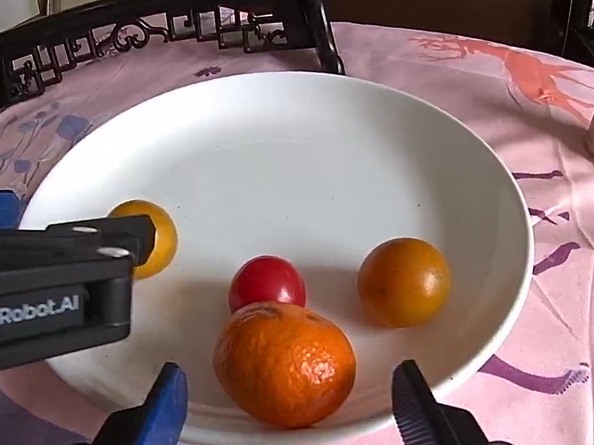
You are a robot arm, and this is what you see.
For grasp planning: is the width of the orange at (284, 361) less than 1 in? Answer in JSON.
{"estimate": false}

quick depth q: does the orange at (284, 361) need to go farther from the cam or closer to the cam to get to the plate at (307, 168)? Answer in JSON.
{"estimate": "farther"}

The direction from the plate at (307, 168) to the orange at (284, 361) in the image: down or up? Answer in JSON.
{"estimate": "down"}

